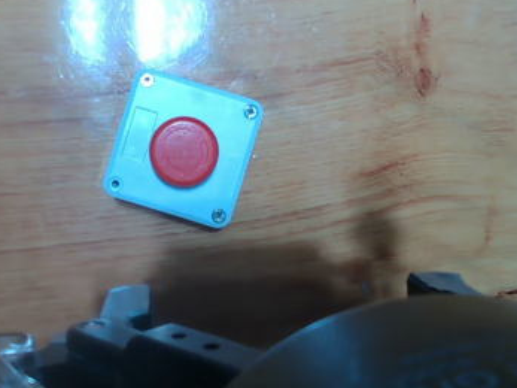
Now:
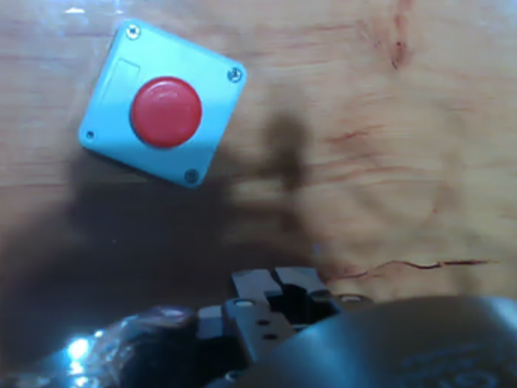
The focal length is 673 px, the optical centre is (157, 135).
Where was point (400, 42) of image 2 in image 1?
[423, 69]
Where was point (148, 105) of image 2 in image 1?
[164, 146]
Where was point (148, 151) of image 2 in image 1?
[171, 192]
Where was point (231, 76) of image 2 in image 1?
[247, 113]
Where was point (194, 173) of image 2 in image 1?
[221, 213]
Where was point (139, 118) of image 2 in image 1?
[157, 160]
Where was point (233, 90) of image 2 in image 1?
[250, 126]
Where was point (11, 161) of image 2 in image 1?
[48, 222]
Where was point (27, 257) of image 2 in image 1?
[71, 317]
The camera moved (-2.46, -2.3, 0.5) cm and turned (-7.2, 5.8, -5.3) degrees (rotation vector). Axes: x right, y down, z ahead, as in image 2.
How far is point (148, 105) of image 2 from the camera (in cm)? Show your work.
In image 1: (164, 146)
Lens distortion: small
Corrected for the turn = (164, 146) rotated by (7.2, -5.8, 5.3) degrees = (98, 58)
Disparity in x = 98 - 148 = -50 px
Pixels from centre = 98 - 157 = -59 px
Depth = (focal length × move right - pixels from centre × move ahead) / disparity = (673 × (-2.46) - (-59) × 0.5) / (-50) = (-1655.58 - (-29.5)) / (-50) = -1626.08 / (-50) = 32.5 cm
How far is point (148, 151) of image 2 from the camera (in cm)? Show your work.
In image 1: (171, 192)
Lens distortion: small
Corrected for the turn = (171, 192) rotated by (7.2, -5.8, 5.3) degrees = (101, 105)
Disparity in x = 101 - 148 = -47 px
Pixels from centre = 101 - 157 = -56 px
Depth = (focal length × move right - pixels from centre × move ahead) / disparity = (673 × (-2.46) - (-56) × 0.5) / (-47) = (-1655.58 - (-28)) / (-47) = -1627.58 / (-47) = 34.6 cm
